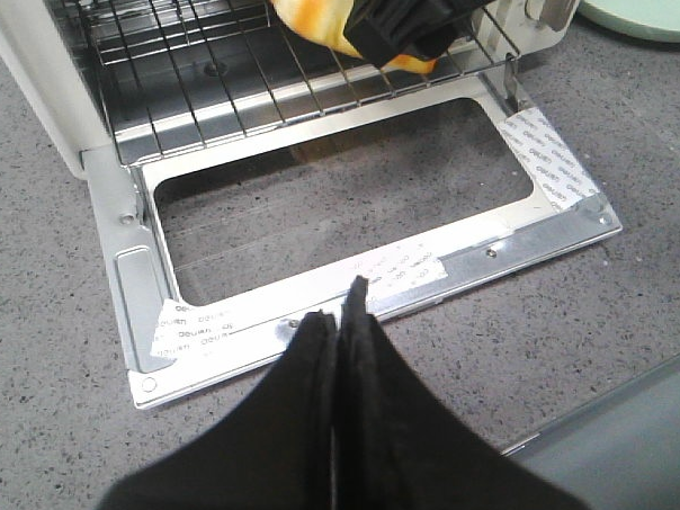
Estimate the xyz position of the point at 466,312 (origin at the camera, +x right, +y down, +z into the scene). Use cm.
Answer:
(7.6, 3.4, 33.3)

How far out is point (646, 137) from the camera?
1.332ft

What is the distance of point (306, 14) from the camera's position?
12.02 inches

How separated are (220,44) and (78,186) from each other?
0.454 ft

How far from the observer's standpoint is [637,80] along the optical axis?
43.7 centimetres

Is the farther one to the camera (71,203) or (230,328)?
(71,203)

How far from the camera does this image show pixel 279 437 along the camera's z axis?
7.1 centimetres

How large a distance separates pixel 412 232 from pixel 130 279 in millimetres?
173

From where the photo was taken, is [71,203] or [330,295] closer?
[330,295]

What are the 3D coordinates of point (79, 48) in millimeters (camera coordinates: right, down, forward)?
(-150, -119, 316)

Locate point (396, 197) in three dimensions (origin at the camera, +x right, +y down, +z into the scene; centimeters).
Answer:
(3.9, -3.9, 37.4)

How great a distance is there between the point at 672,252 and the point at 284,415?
14.06 inches

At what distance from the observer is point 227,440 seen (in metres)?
0.070

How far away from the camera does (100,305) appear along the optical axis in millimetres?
330

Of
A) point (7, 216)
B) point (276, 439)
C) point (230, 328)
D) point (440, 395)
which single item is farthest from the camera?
point (7, 216)

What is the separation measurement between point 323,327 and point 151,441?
216 mm

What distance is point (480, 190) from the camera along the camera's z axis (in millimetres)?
378

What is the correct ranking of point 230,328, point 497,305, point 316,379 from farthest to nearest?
point 497,305 → point 230,328 → point 316,379

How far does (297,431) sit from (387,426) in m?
0.012

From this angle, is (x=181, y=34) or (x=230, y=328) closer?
(x=230, y=328)

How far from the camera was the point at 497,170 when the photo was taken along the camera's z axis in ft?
1.273

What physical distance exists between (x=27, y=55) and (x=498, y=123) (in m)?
0.272

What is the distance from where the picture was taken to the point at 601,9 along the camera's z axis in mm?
439
